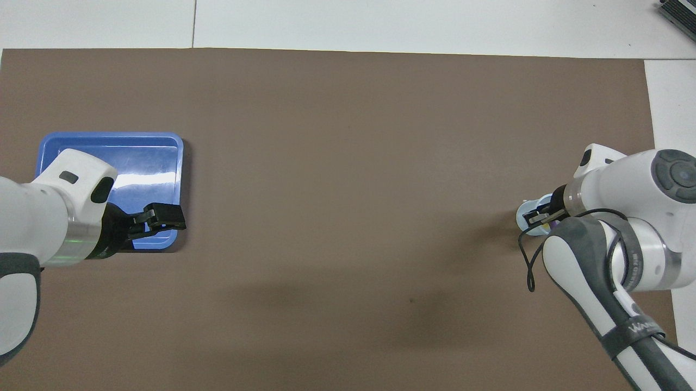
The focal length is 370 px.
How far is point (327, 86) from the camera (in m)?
0.93
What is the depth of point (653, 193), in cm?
43.9
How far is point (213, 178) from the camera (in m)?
0.89
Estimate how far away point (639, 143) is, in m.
0.91
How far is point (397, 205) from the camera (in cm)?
88.3
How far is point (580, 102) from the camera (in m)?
0.93
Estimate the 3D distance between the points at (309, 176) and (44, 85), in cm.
69.7
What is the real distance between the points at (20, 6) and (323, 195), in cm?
92.1
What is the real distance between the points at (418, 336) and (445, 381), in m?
0.11
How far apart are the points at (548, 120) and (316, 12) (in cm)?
64.3
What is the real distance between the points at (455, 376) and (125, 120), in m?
0.97
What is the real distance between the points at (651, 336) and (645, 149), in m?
0.70
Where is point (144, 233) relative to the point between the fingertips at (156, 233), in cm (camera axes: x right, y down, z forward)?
2.4, -0.8, -7.9
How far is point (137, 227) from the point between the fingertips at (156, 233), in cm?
10.6
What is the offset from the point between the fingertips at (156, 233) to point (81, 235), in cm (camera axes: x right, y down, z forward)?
2.0, -1.8, -19.8
